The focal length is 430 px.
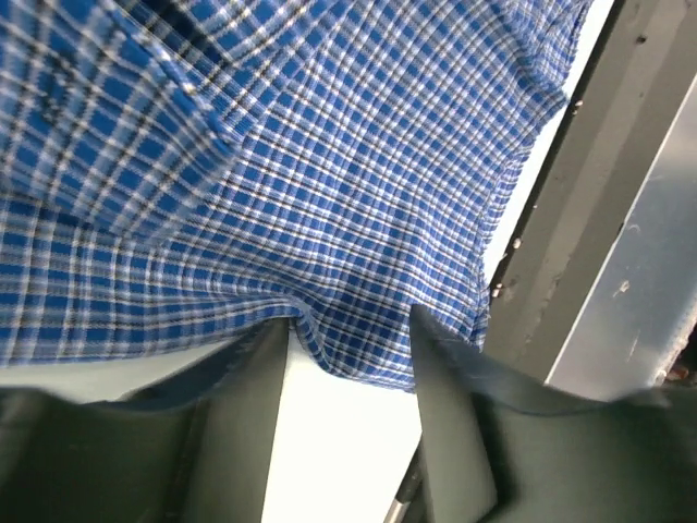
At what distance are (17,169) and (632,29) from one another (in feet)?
0.913

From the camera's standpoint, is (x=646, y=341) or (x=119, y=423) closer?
(x=119, y=423)

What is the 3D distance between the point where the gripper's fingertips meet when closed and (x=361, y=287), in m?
0.023

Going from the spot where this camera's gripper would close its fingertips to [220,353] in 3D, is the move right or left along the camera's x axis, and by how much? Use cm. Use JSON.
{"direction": "left", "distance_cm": 2.8}

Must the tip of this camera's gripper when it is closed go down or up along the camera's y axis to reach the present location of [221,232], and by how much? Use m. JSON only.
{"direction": "up", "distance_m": 0.025}

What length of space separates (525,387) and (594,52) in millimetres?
209

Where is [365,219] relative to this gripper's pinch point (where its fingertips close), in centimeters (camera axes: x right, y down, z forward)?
(0.7, -3.2, 1.6)

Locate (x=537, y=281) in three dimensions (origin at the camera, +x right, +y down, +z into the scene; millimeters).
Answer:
(115, 15, 264)

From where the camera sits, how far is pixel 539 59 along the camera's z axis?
18.1 cm

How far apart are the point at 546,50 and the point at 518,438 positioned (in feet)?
0.601

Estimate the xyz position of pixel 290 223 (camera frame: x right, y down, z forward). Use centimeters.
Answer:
(-2.0, -1.1, 14.4)

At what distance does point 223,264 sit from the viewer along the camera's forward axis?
13.7 cm

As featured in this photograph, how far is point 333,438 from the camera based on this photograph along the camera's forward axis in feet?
0.657

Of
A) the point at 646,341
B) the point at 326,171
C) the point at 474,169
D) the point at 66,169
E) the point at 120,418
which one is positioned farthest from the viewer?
the point at 646,341

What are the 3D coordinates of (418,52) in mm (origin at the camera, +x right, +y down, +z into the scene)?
(24, -71, 150)

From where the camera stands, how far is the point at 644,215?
332 millimetres

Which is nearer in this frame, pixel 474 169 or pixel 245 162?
pixel 245 162

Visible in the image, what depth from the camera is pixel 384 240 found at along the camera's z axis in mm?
172

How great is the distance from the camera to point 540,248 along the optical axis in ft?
0.828

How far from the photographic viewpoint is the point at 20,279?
10.3 cm

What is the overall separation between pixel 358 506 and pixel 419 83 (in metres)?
0.218

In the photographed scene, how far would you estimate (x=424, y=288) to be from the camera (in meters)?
0.184

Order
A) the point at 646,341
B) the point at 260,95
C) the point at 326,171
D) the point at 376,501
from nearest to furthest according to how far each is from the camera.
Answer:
the point at 260,95
the point at 326,171
the point at 376,501
the point at 646,341

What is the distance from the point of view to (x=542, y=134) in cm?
21.5

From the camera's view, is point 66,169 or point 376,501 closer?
point 66,169

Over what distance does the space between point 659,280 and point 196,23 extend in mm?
487
